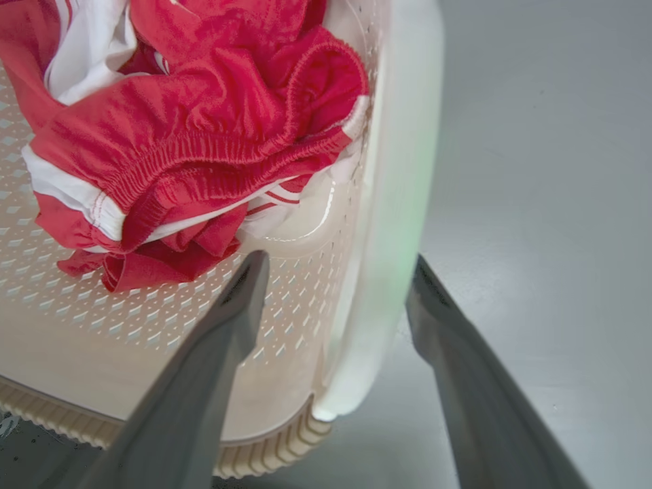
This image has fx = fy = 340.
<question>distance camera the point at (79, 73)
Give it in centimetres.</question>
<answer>It's roughly 20.5 centimetres from the lens.</answer>
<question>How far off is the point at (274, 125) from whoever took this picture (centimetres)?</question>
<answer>Depth: 18.7 centimetres.</answer>
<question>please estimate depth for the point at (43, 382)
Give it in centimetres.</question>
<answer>16.1 centimetres, roughly.</answer>
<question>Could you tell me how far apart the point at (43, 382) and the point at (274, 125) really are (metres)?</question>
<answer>Roughly 0.177 metres in a straight line.</answer>
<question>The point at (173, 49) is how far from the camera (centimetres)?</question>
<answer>19.2 centimetres, roughly.</answer>
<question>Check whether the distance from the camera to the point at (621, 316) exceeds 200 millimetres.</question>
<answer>Yes</answer>
